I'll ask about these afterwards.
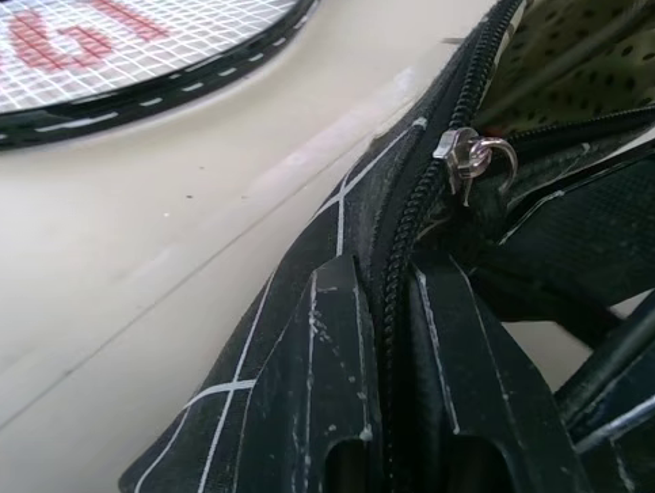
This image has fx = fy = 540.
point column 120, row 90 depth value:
27cm
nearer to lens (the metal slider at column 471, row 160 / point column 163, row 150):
the metal slider at column 471, row 160
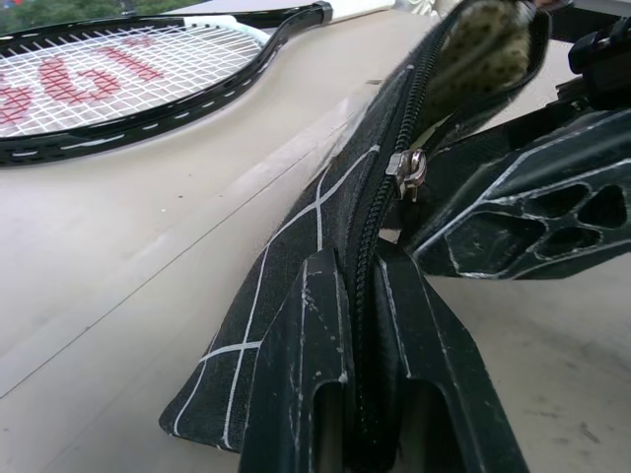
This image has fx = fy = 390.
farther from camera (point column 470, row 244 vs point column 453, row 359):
point column 470, row 244
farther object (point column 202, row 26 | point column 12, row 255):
point column 202, row 26
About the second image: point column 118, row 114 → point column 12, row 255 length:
13cm
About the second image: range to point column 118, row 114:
29cm
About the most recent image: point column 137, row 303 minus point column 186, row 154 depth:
-9cm
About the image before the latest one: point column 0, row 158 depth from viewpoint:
27cm
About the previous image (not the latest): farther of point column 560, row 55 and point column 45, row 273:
point column 45, row 273
